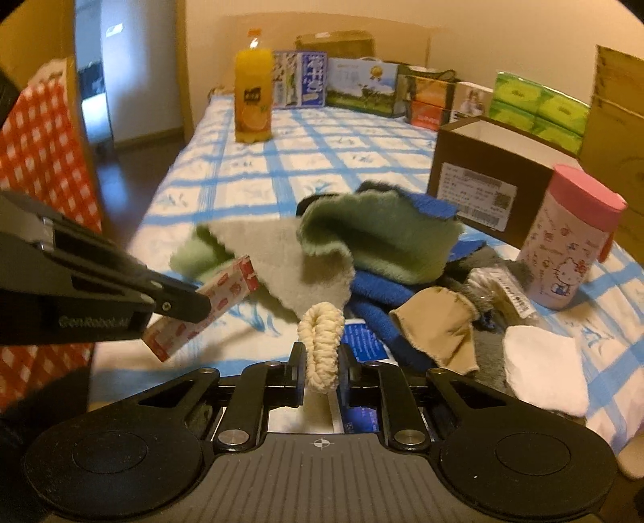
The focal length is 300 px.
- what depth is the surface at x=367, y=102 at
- 92.3 centimeters.
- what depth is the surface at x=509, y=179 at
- 29.6 centimeters.
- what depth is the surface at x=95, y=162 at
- 220.6 centimeters.
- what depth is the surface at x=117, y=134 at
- 224.1 centimeters.
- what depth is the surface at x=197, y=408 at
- 6.8 centimeters.
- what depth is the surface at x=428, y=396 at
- 8.2 centimeters.
